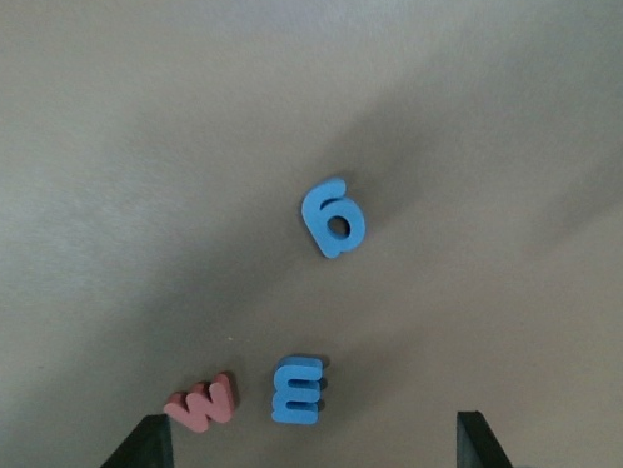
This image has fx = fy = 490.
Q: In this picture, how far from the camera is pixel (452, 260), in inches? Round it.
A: ~9 in
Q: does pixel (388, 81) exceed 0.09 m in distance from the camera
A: Yes
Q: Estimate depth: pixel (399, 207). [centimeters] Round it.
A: ~22 cm
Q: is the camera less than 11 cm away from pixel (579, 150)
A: No
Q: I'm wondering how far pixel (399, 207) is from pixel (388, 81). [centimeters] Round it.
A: ~5 cm
